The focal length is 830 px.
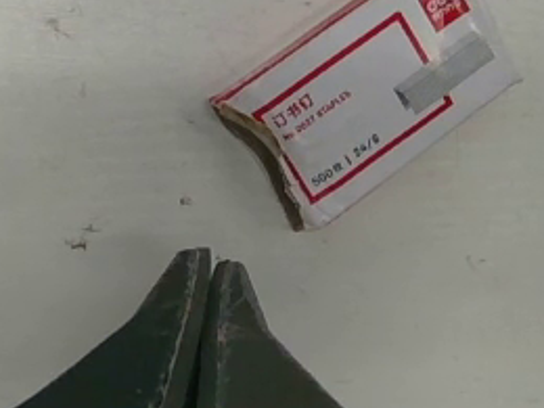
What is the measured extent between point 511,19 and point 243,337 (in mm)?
143

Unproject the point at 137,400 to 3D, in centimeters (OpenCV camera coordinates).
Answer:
(-1.4, 2.0, 8.2)

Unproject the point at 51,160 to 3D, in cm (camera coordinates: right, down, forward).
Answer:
(-5.1, -1.0, 18.6)

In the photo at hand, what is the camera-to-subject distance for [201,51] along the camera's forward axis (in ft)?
0.63

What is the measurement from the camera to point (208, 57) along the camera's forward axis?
0.19m

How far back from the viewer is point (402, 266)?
219 mm

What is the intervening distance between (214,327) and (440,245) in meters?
0.13

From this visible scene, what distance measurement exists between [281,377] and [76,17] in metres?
0.12

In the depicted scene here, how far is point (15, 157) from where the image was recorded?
184 mm

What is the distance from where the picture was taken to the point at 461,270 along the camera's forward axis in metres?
0.22

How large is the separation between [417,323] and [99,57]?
10.9 centimetres

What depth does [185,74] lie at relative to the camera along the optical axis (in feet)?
0.63

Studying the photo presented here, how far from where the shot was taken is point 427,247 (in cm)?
22.0

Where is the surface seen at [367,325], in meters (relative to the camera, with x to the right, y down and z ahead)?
(0.025, 0.032, 0.219)

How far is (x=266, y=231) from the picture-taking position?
0.20 m

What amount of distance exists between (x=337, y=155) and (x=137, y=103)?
4.8cm

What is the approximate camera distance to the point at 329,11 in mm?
198
